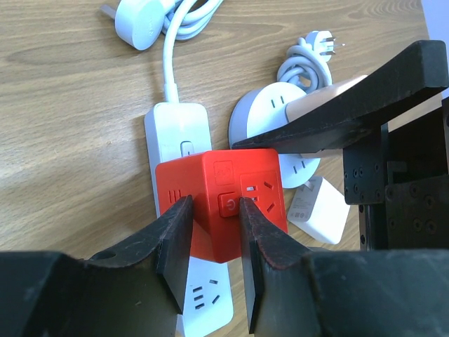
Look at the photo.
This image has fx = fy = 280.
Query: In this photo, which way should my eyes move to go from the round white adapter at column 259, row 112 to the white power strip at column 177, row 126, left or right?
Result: Left
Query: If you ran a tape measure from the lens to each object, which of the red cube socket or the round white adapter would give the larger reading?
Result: The round white adapter
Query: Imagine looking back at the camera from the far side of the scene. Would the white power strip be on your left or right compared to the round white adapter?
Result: Right
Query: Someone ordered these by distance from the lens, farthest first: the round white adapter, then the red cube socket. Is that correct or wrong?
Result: Correct
